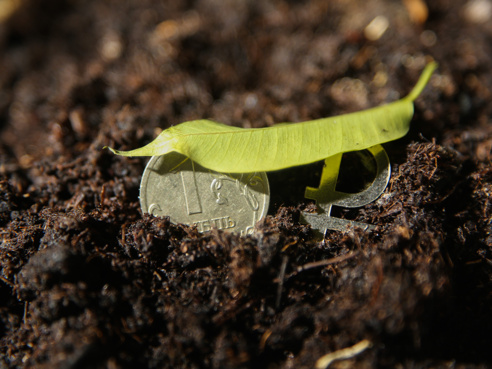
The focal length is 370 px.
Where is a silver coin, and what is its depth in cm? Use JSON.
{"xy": [203, 194], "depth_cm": 6.0}
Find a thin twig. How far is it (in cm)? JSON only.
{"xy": [327, 261], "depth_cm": 5.3}
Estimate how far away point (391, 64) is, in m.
0.09
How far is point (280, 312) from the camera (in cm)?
5.3
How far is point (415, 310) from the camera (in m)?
0.05
